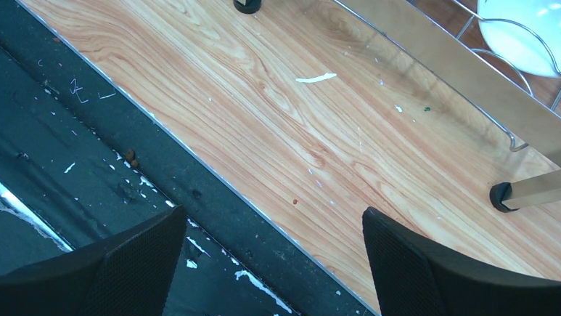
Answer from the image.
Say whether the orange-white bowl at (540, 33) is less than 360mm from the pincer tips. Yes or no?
yes
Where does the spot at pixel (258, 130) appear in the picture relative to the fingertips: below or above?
above
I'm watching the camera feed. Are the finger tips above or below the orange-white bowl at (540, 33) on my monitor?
below
